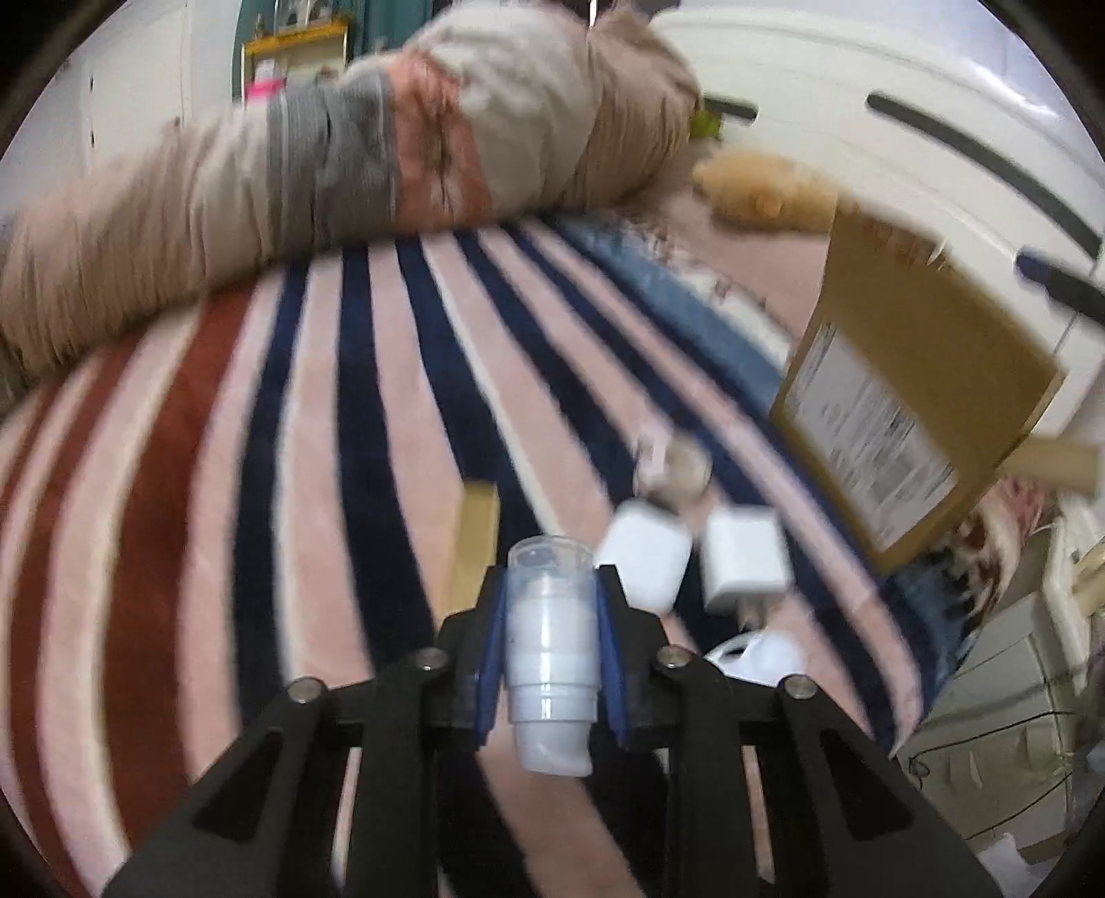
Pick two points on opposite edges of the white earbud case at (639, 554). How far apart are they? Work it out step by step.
Real size ~ 4.2 cm
Endpoints: (603, 538), (683, 575)
Size in pixels = sqrt((683 - 603)**2 + (575 - 538)**2) = 88 px
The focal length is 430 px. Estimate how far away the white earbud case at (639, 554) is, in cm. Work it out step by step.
Depth = focal length * real size / size in pixels = 430 * 4.2 / 88 = 20.5 cm
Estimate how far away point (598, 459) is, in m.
0.25
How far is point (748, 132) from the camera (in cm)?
69.1
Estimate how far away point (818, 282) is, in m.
0.35
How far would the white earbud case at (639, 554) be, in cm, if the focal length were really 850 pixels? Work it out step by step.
Depth = focal length * real size / size in pixels = 850 * 4.2 / 88 = 40.6 cm
